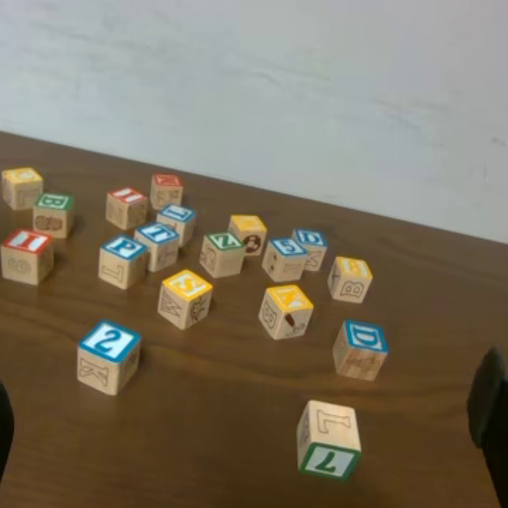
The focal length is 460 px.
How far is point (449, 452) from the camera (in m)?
0.308
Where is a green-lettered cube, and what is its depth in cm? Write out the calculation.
Pixel: (329, 449)
Edges: (322, 476), (335, 405)
Apparent size = √((335 − 322)² + (476 − 405)²) = 72 px
True size ≈ 4.2 cm
Depth = focal length × true size ÷ apparent size = 460 × 4.2 ÷ 72 = 26.8 cm
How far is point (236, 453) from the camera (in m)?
0.275
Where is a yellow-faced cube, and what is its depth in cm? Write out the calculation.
Pixel: (185, 297)
Edges: (162, 284), (207, 314)
Apparent size = √((207 − 162)² + (314 − 284)²) = 54 px
True size ≈ 4.3 cm
Depth = focal length × true size ÷ apparent size = 460 × 4.3 ÷ 54 = 36.6 cm
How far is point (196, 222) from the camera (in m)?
0.507
